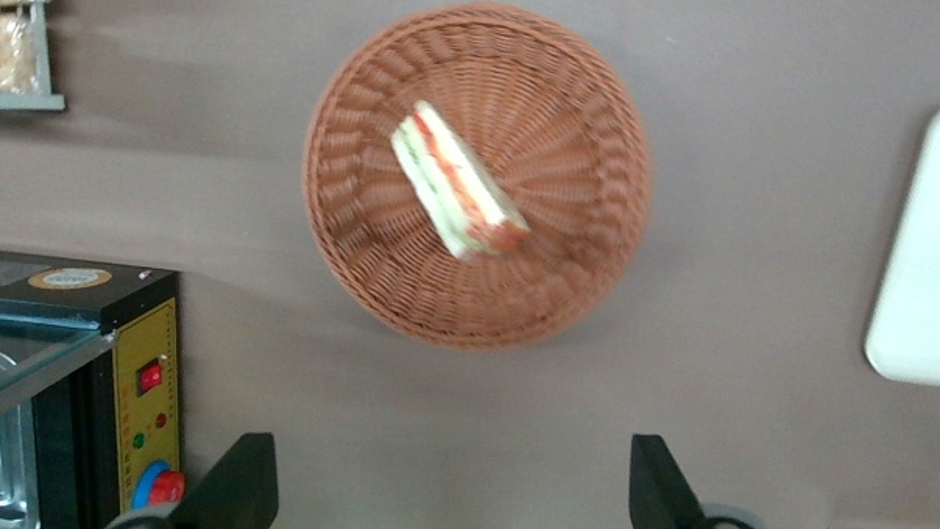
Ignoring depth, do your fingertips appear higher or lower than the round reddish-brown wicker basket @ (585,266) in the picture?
Lower
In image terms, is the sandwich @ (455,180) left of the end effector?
Yes
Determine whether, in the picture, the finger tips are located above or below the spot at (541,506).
Above
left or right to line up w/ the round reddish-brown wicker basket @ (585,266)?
right
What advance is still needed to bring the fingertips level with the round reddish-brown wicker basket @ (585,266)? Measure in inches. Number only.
15.1
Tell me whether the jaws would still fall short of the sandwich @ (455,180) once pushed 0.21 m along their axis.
Yes
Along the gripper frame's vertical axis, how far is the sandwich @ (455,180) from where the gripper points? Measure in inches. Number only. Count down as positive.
-2.1
